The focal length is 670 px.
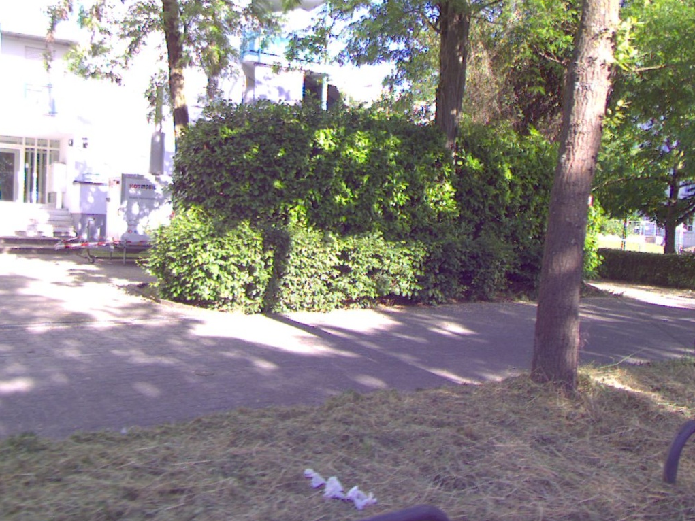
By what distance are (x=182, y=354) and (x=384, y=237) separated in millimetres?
4871

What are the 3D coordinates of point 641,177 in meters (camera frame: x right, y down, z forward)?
(9.76, -2.69, 23.68)

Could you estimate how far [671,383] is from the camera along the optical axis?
19.7 feet

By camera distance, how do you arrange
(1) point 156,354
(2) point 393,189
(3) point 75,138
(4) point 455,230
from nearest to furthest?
(1) point 156,354, (2) point 393,189, (4) point 455,230, (3) point 75,138

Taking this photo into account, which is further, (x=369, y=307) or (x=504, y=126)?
(x=504, y=126)

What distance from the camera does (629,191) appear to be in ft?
90.1

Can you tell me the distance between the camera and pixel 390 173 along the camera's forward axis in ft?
35.6

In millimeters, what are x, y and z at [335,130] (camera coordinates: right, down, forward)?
(-209, -1993, 10719)

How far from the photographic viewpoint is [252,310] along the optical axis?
9.03 metres

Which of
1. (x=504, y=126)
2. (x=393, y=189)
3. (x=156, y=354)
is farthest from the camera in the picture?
(x=504, y=126)

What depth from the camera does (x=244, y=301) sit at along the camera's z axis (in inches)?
362

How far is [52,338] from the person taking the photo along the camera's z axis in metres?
6.62

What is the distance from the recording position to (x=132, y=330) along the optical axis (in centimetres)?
721

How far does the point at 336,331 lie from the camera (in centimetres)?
804

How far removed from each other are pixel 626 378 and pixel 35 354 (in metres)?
5.22

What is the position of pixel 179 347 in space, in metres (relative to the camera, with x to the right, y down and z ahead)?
(-1.71, 0.85, 6.68)

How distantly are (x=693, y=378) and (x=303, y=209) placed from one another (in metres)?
5.56

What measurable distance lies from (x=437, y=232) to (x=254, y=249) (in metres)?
3.50

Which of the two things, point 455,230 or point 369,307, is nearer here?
point 369,307

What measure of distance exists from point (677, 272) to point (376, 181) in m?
11.2

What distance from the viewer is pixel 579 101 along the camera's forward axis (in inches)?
198

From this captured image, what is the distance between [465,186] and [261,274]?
4.79 m

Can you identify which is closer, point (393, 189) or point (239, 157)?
point (239, 157)
